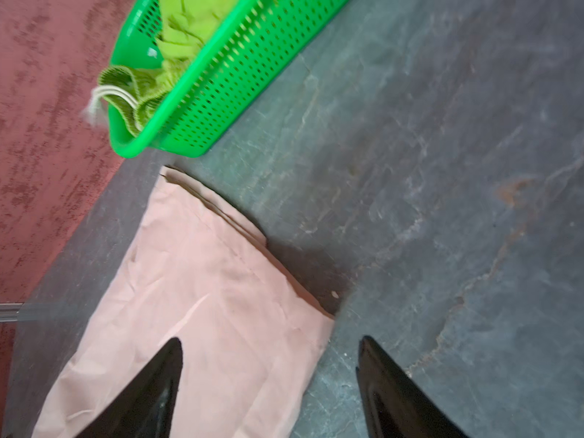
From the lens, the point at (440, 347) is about 6.5 inches away.
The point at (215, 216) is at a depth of 10.6 inches.
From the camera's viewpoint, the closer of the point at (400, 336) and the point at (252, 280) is the point at (400, 336).
